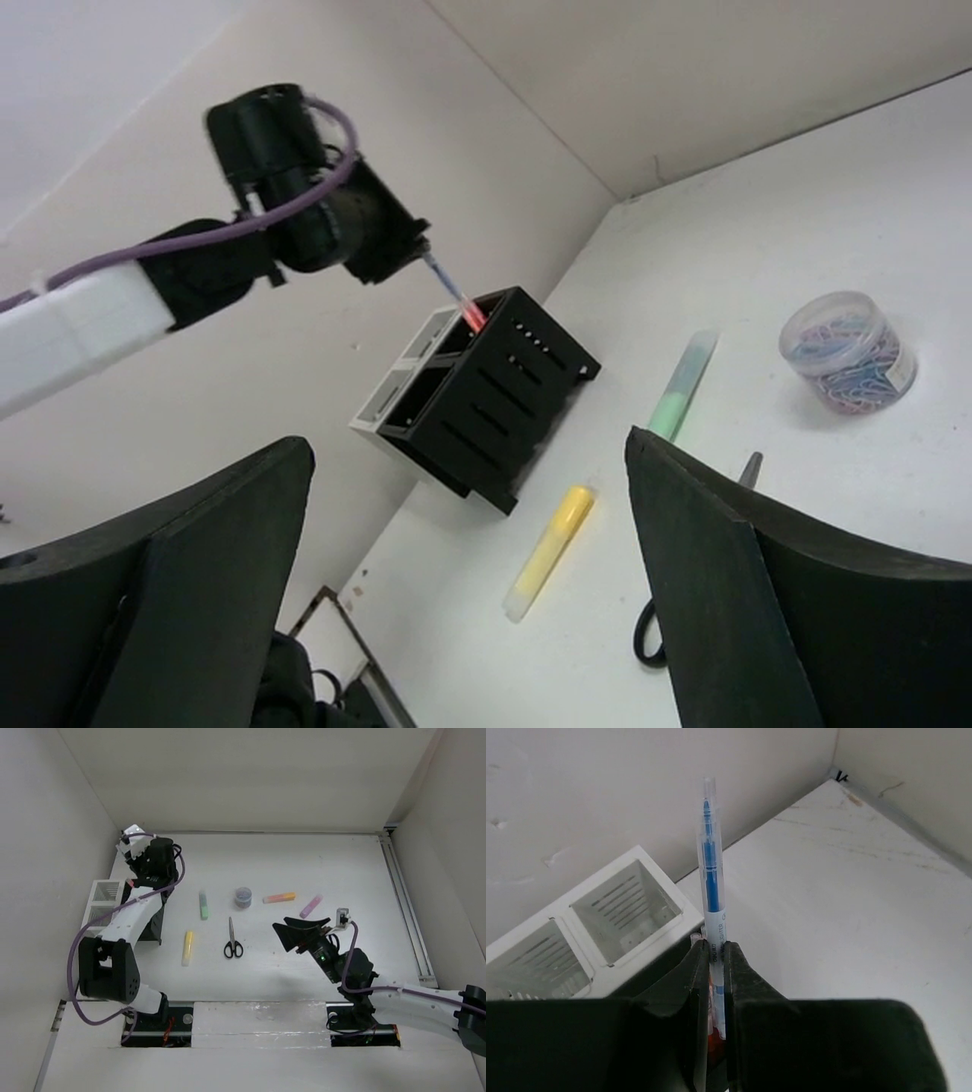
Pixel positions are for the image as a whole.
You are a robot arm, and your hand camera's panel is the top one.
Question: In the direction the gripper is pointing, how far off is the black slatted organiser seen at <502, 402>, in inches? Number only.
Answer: 10.5

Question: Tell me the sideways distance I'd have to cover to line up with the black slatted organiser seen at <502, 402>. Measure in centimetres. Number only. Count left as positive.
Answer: -2.1

